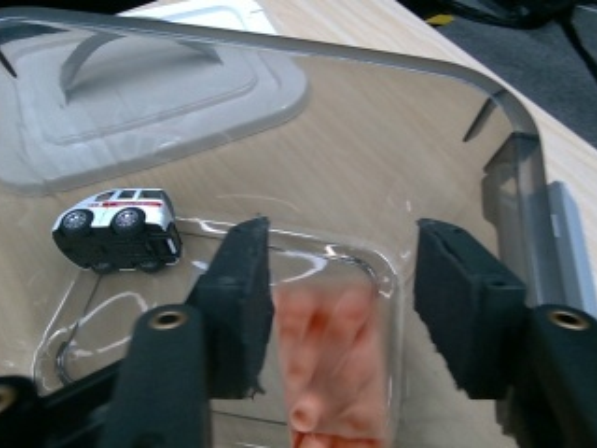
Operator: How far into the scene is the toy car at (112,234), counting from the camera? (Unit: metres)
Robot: 0.213 metres
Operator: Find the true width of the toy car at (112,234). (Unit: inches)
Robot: 2.4 inches
